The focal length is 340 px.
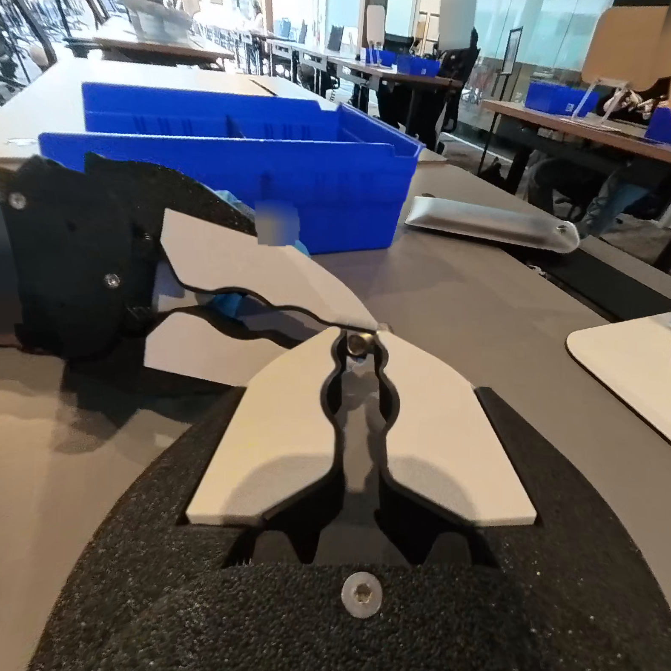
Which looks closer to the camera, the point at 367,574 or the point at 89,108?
the point at 367,574

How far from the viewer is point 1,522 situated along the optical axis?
153 millimetres

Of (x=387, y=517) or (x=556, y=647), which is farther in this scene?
(x=387, y=517)

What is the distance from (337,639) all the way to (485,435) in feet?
0.17

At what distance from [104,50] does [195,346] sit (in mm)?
2955

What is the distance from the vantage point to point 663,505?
167 millimetres

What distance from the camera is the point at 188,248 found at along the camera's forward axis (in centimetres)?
14.1

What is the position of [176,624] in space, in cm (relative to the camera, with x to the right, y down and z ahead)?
(-2.1, 3.8, 4.5)

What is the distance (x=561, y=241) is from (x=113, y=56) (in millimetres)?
2883

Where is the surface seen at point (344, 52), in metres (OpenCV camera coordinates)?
(0.148, -3.345, 4.347)

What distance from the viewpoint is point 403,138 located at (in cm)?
34.1

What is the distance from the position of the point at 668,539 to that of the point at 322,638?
21.4cm

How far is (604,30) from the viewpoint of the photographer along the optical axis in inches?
55.08

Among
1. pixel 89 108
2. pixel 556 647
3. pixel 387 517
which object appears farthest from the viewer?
pixel 89 108

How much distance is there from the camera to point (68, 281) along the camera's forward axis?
5.70 inches

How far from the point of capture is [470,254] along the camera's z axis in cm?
39.0

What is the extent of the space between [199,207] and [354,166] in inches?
8.08

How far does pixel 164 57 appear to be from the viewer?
231.9cm

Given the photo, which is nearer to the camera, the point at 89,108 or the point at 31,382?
the point at 31,382

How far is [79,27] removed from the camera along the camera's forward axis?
3.67 m

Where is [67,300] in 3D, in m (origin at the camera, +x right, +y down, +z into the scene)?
(-0.104, -0.013, 0.146)

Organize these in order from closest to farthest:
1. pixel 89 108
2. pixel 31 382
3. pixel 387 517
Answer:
pixel 387 517
pixel 31 382
pixel 89 108

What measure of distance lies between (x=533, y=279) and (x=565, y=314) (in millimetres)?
63
